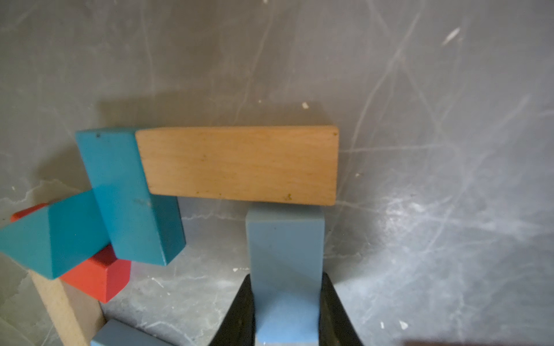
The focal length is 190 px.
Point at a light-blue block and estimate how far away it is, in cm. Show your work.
Pixel: (283, 279)
Endpoints: (250, 272), (322, 272)
Size in pixels = 322 - 250 = 72 px
True size ≈ 2.8 cm
Distance = focal length × true size / size in pixels = 190 × 2.8 / 72 = 7.4 cm
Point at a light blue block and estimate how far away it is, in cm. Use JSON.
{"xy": [60, 234], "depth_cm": 8.0}
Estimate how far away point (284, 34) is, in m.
0.065
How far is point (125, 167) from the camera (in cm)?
7.7
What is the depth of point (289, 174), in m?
0.065
